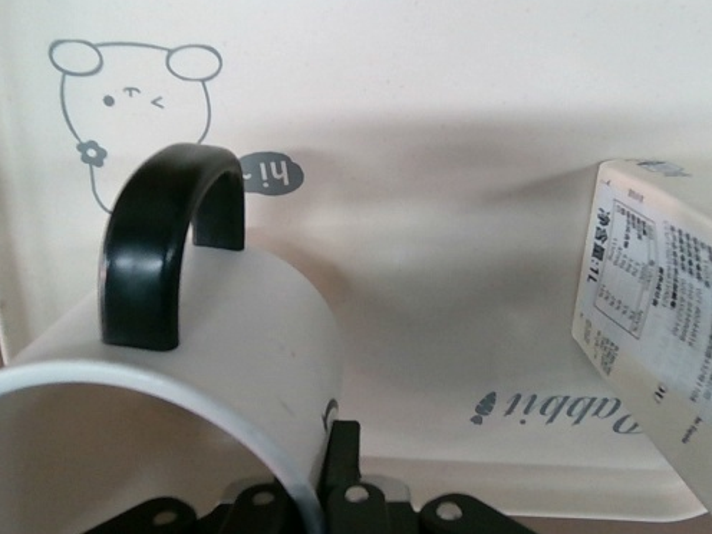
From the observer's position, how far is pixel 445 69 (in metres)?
0.187

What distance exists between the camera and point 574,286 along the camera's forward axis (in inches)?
8.51

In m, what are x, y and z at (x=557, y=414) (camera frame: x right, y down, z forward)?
(0.086, 0.062, 0.237)

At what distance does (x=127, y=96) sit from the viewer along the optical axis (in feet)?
0.636

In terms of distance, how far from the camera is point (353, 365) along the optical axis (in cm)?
23.1

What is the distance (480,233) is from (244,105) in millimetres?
98

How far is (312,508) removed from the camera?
121mm

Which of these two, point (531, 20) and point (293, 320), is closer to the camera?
point (293, 320)

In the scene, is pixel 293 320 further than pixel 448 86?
No

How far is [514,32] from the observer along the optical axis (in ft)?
0.599

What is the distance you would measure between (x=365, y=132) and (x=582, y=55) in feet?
0.257

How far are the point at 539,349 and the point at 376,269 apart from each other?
2.94 inches

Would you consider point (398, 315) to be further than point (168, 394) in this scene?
Yes

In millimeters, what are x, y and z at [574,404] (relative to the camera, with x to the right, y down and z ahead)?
(92, 58, 235)

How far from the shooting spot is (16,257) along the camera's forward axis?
216mm

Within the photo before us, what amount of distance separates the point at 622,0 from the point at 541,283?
103mm

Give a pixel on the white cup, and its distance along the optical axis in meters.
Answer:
(228,336), 0.129 meters

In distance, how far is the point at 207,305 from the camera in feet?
0.445
